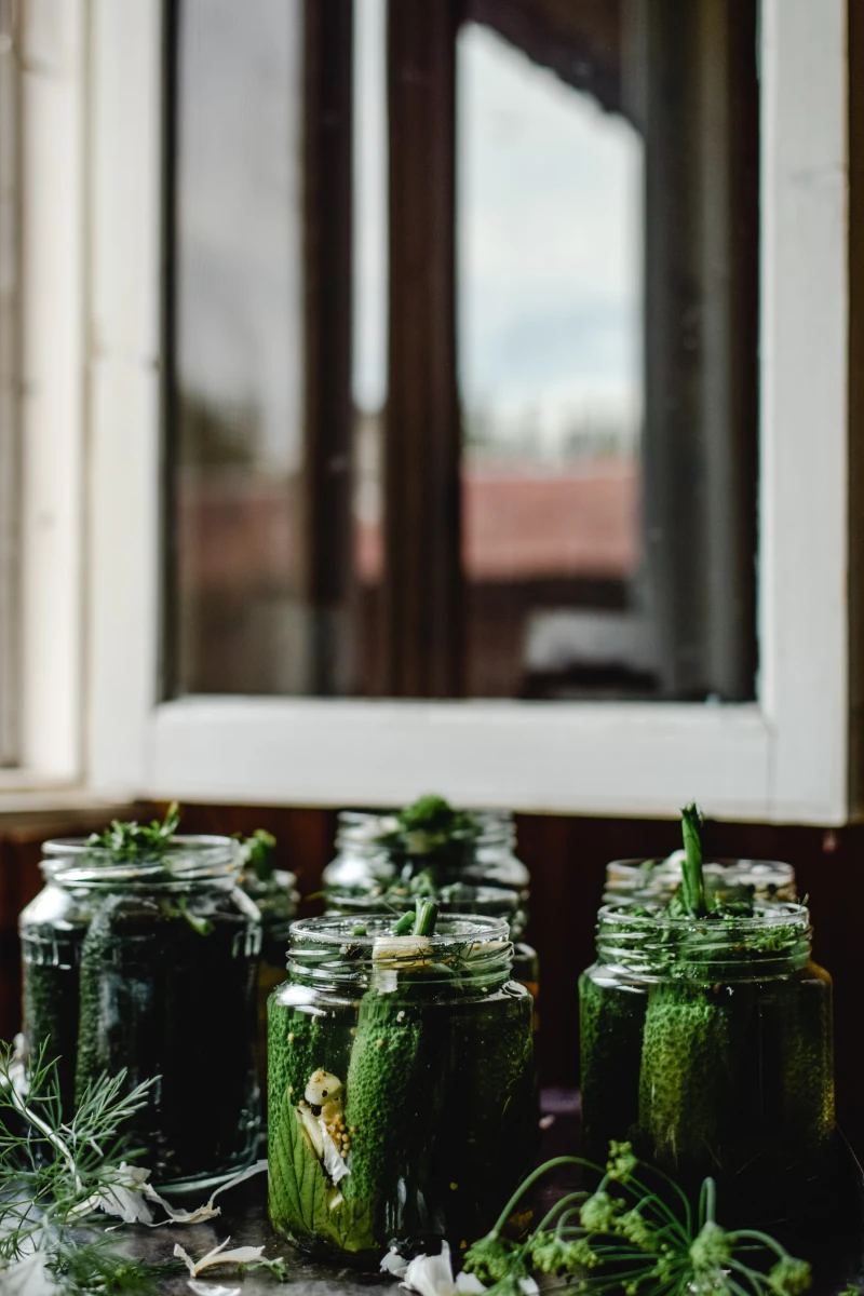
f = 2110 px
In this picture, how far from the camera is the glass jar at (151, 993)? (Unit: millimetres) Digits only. 776
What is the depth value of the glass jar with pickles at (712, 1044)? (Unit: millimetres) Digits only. 713
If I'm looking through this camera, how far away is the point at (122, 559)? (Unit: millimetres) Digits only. 1041
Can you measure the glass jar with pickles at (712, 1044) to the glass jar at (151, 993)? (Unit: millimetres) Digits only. 207
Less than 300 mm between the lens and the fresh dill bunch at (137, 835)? No
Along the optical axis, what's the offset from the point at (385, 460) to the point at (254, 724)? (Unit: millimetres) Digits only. -163
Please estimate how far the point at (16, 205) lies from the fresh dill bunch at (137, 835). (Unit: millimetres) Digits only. 411
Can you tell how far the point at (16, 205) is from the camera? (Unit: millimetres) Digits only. 1079
